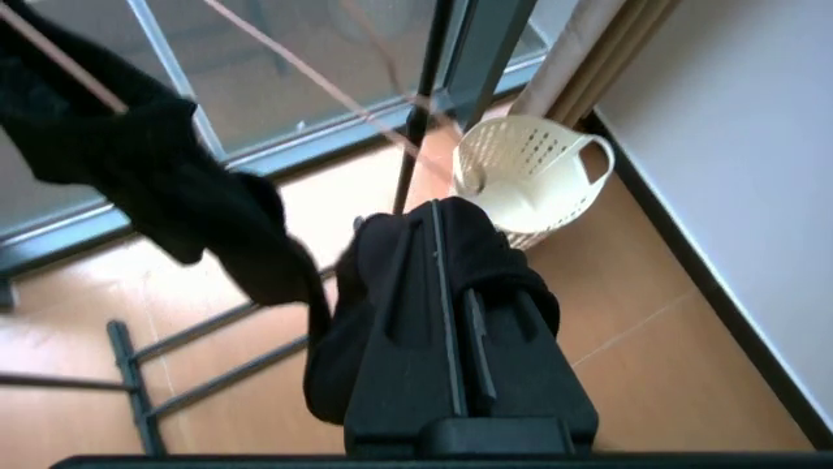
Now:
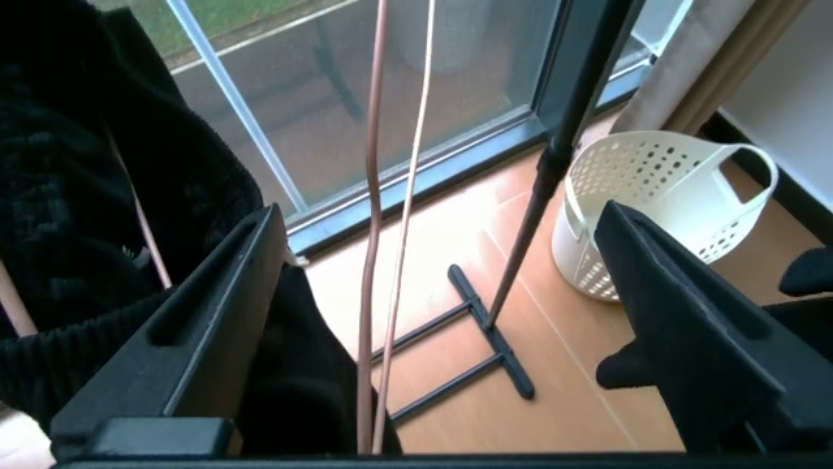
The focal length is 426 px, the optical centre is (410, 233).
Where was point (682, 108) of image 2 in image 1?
[562, 101]
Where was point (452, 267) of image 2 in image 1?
[357, 218]
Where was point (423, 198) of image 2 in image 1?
[338, 155]
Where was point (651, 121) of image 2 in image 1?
[537, 110]
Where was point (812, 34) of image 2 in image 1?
[660, 57]
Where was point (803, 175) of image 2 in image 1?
[648, 170]
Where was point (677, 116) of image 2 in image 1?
[558, 108]
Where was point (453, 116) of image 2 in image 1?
[375, 83]
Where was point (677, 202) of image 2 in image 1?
[548, 180]
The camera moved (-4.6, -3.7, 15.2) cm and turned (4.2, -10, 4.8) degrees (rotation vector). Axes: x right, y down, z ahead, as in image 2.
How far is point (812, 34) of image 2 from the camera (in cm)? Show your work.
Same point in image 1: (660, 57)
Lens distortion: small
Corrected for the turn = (660, 57) rotated by (-4.2, 10, -4.8) degrees = (745, 48)
Disparity in x = 745 - 812 = -67 px
Pixels from centre = 745 - 410 = 335 px
Depth = (focal length * move right - pixels from centre * move ahead) / disparity = (426 * (-4.6) - 335 * 15.2) / (-67) = (-1959.6 - 5092) / (-67) = -7051.6 / (-67) = 105.2 cm
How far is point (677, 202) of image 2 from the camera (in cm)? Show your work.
Same point in image 1: (548, 180)
Lens distortion: small
Corrected for the turn = (548, 180) rotated by (-4.2, 10, -4.8) degrees = (630, 193)
Disparity in x = 630 - 677 = -47 px
Pixels from centre = 630 - 410 = 220 px
Depth = (focal length * move right - pixels from centre * move ahead) / disparity = (426 * (-4.6) - 220 * 15.2) / (-47) = (-1959.6 - 3344) / (-47) = -5303.6 / (-47) = 112.8 cm
